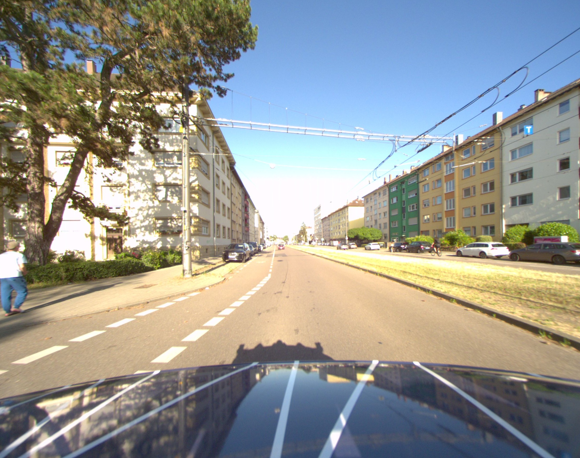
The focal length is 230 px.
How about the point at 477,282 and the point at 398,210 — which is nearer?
the point at 477,282

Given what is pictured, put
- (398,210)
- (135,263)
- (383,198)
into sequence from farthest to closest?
(383,198) → (398,210) → (135,263)

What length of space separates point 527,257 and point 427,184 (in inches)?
1146

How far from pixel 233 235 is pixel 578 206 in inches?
1590

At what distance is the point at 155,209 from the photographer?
21761mm

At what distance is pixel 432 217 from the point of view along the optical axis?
4103 centimetres

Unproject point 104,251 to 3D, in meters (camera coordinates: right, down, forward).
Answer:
(-17.02, 2.13, 21.74)

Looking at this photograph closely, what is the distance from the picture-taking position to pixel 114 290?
8618 mm

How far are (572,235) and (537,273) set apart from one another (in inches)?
769

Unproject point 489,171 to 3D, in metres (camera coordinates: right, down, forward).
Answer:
(25.97, -7.40, 29.98)

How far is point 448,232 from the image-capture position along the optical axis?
33.7m

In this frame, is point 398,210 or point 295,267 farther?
point 398,210

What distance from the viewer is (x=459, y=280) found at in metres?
7.34

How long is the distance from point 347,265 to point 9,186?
60.6ft

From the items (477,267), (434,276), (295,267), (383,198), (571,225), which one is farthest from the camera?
(383,198)

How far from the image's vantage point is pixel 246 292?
828 centimetres

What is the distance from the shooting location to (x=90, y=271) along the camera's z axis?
980cm

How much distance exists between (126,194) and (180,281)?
1631 cm

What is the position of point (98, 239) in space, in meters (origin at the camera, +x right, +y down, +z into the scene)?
(-17.46, 1.02, 21.78)

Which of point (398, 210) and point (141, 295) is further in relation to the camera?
point (398, 210)

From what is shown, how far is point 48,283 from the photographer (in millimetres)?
8968

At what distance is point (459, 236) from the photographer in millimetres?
29579

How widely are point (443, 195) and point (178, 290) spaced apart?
140 ft
